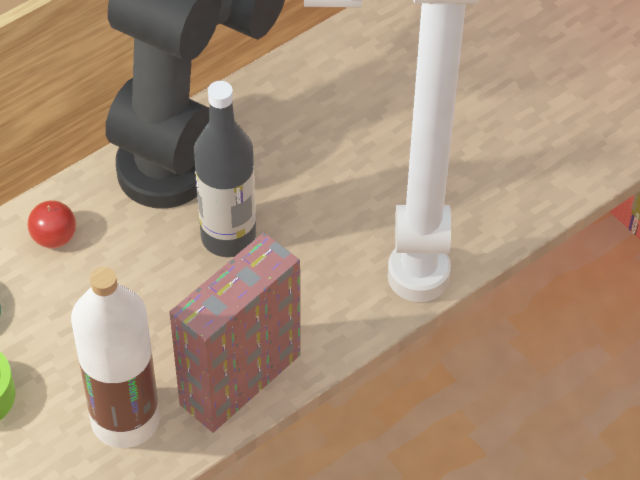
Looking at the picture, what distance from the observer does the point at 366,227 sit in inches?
97.08

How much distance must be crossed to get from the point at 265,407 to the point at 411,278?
26.3 centimetres

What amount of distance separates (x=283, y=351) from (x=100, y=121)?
705 millimetres

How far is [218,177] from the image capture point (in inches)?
90.31

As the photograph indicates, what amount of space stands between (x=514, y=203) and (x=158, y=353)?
21.30 inches

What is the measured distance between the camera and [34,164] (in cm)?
280.2

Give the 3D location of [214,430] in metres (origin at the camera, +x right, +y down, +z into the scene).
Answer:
(-0.133, 0.241, 2.270)

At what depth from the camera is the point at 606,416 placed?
306.2cm

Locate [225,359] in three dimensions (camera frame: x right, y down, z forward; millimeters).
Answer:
(-114, 144, 2171)

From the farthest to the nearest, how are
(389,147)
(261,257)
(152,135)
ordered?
(389,147) > (152,135) > (261,257)

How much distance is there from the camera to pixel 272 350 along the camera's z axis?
226.3cm

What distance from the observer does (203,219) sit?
7.843 ft

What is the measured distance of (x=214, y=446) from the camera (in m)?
2.261

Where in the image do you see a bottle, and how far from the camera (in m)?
[225, 178], 2.295 m

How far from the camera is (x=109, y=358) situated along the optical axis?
6.858 feet

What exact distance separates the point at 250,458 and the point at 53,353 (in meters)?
0.739

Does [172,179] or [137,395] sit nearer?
[137,395]

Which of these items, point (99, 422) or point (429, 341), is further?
point (429, 341)
